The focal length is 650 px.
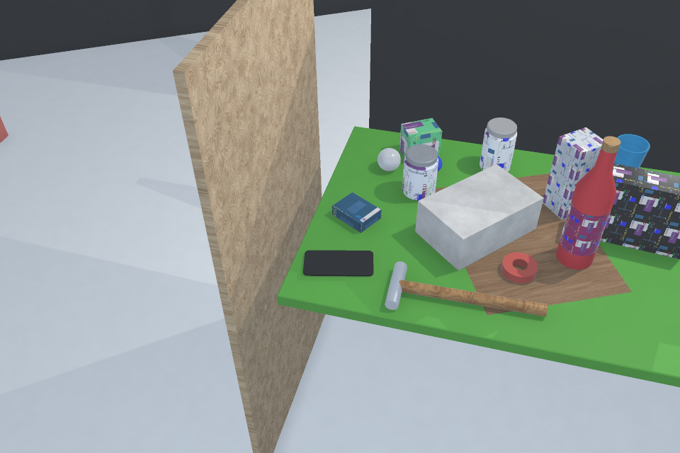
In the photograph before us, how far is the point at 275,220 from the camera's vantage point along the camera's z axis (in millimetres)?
1582

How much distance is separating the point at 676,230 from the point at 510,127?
426mm

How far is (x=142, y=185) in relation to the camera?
9.485 ft

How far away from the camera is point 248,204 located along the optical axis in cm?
138.0

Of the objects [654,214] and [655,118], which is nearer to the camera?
[654,214]

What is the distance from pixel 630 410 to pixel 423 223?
1.119 m

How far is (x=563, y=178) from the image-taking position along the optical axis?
1.429 metres

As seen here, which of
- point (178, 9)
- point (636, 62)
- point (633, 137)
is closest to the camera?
point (633, 137)

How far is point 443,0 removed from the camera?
5.588 ft

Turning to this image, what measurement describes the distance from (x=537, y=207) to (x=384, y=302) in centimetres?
40.0

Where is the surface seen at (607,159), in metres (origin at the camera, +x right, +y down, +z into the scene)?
(0.492, -0.123, 1.202)

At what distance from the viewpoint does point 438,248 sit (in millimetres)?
1401

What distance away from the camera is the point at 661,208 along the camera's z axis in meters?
1.322

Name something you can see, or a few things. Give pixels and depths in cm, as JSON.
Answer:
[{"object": "ball", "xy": [389, 159], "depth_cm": 158.2}]

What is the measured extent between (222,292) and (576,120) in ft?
3.643

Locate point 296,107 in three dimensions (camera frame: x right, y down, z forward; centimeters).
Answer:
(-10.6, -29.0, 158.6)

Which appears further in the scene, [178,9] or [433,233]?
[178,9]

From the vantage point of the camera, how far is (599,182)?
1230 mm
